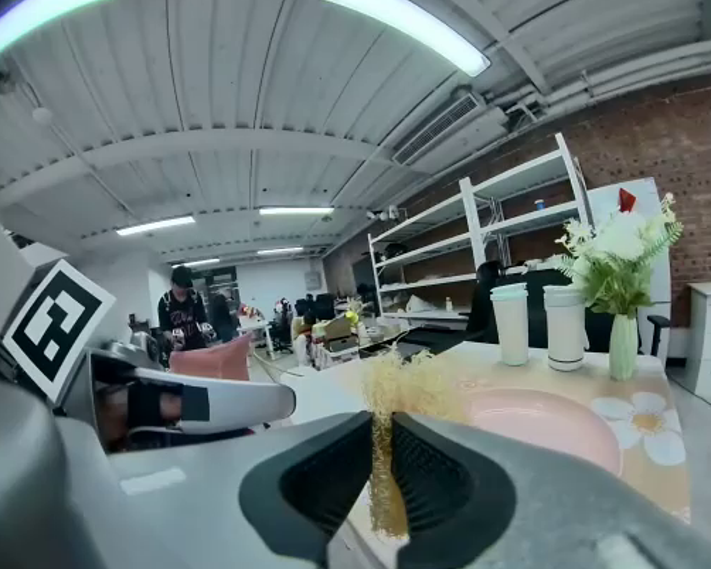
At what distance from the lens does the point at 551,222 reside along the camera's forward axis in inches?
60.33

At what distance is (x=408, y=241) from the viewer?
363.6cm

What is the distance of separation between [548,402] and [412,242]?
11.528ft

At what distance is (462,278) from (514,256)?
704 millimetres

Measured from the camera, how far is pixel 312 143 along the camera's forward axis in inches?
87.53

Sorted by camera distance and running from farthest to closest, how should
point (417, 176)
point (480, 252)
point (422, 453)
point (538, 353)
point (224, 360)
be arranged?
1. point (417, 176)
2. point (480, 252)
3. point (224, 360)
4. point (538, 353)
5. point (422, 453)

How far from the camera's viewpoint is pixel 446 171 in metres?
2.68

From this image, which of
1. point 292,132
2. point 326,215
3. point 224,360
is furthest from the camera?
point 326,215

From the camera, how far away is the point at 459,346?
630 mm

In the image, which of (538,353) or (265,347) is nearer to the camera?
(538,353)

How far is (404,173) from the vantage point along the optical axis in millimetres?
3220

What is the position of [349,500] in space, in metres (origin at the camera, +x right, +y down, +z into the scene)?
(-0.006, 0.099, 0.071)

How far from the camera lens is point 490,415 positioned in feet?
0.83

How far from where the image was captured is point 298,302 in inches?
196.32

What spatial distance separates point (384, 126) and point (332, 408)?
281.1 cm

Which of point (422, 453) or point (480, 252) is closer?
point (422, 453)

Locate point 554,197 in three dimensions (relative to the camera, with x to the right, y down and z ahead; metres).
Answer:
(1.939, -0.939, 1.547)

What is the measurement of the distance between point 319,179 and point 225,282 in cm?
356.6

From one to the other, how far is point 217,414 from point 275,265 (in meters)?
5.59

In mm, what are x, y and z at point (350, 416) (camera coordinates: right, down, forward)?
(-4, 64, 93)

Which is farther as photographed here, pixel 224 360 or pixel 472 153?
pixel 472 153

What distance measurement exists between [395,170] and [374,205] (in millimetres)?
1213

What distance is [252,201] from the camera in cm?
349.0
